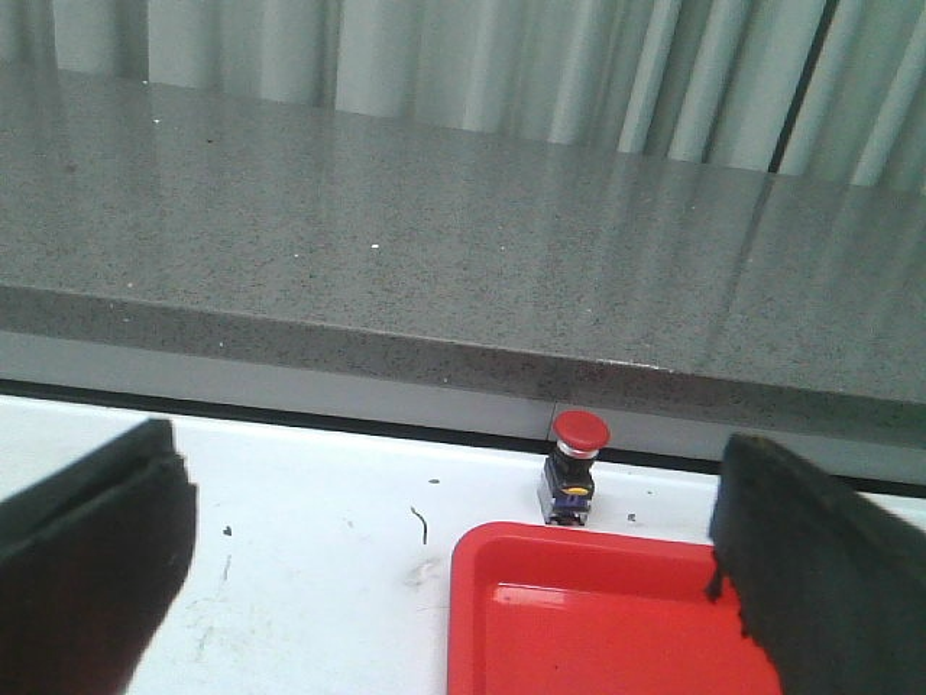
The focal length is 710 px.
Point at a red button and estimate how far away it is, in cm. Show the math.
Position in the image: (583, 430)
Edge pixels: (554, 421), (609, 439)
Apparent size = sqrt((609 - 554)^2 + (439 - 421)^2) = 58 px
True size ≈ 3.9 cm
Distance from the camera = focal length * true size / apparent size = 710 * 3.9 / 58 = 47.7 cm
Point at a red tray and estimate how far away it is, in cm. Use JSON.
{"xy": [560, 611], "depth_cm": 43.8}
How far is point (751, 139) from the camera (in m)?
1.116
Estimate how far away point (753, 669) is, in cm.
42.1
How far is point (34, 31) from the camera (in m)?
1.078
